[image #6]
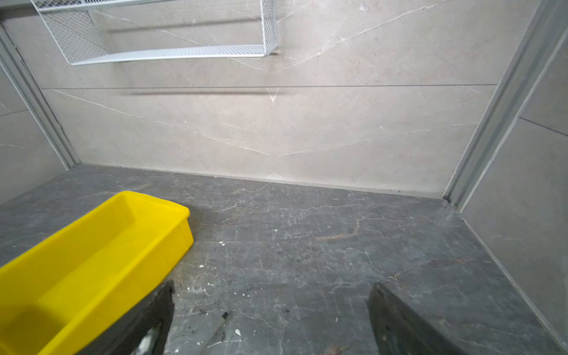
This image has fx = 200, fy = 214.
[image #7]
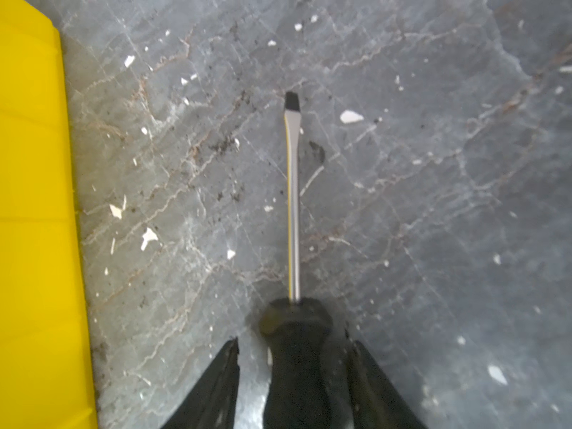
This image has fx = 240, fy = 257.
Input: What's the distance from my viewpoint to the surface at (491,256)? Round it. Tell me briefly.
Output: Depth: 9 cm.
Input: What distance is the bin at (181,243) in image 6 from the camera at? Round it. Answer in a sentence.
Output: It's roughly 35 cm from the lens.
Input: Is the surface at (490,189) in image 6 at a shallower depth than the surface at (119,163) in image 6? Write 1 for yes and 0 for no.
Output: 1
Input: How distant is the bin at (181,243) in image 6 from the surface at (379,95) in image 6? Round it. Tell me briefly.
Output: About 48 cm.
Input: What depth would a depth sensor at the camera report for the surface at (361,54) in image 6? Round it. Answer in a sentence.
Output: It's roughly 39 cm from the lens.
